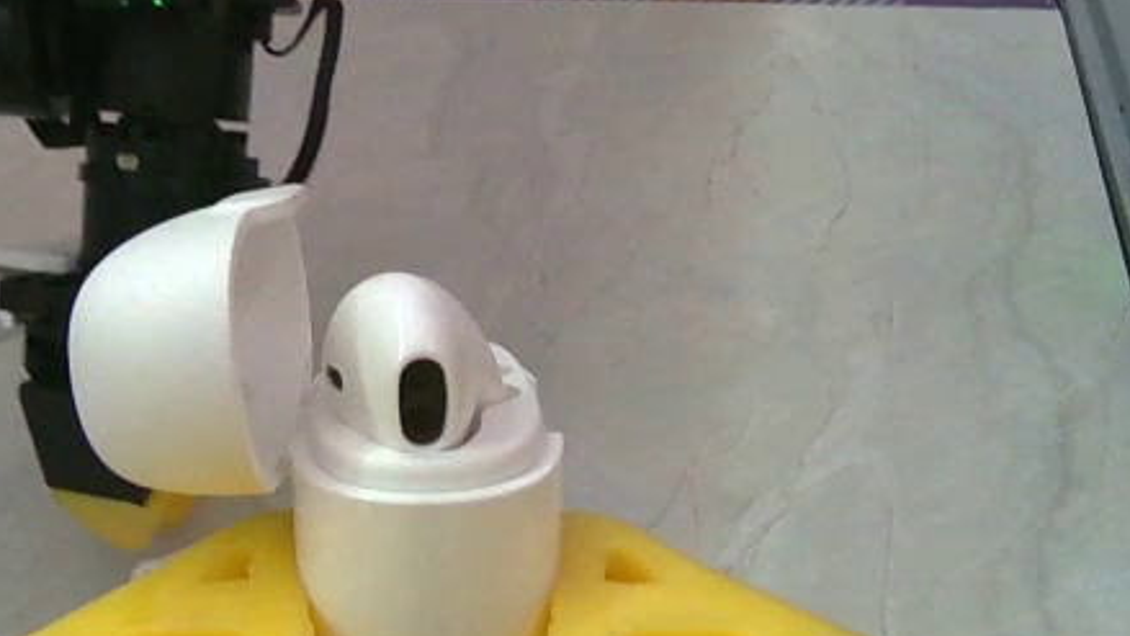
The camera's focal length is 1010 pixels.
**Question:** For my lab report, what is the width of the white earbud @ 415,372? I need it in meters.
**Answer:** About 0.013 meters

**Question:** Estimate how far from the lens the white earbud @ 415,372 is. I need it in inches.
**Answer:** About 2.8 inches

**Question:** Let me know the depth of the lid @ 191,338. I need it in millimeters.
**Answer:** About 67 millimeters

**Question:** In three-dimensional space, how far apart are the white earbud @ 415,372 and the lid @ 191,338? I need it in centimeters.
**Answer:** About 1.5 centimeters

